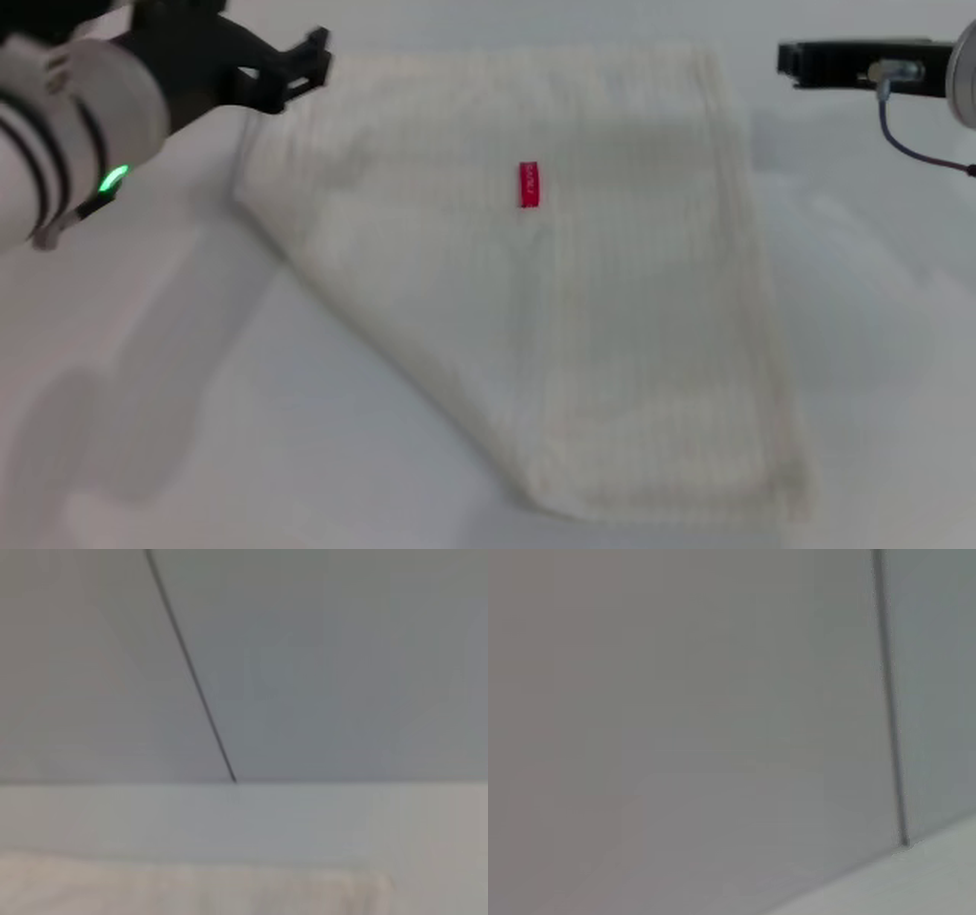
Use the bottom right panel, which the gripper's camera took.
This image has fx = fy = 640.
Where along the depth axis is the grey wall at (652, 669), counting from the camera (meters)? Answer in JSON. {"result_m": 0.381}
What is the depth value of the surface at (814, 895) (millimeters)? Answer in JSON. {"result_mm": 479}
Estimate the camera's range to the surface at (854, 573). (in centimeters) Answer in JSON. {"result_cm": 41.1}
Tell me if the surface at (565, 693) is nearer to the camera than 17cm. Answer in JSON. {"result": false}
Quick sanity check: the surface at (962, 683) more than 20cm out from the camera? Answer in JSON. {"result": true}
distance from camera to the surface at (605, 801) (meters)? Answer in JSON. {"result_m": 0.397}
